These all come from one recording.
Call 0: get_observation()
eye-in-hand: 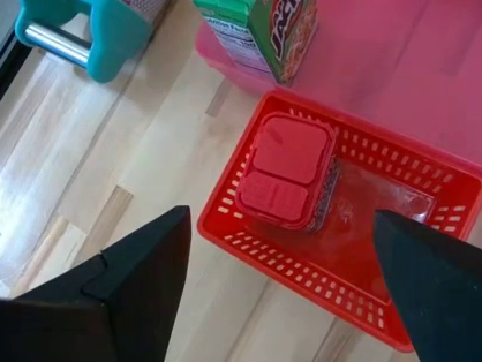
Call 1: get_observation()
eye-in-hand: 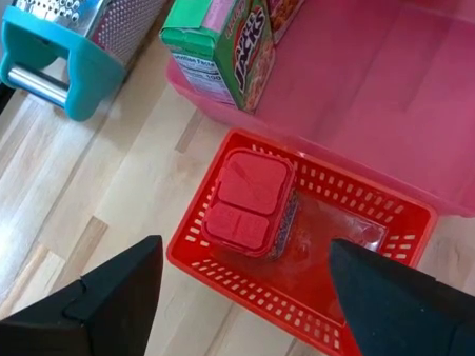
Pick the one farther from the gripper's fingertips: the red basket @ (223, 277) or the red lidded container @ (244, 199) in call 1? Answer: the red basket
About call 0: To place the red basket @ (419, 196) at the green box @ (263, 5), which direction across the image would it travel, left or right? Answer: left
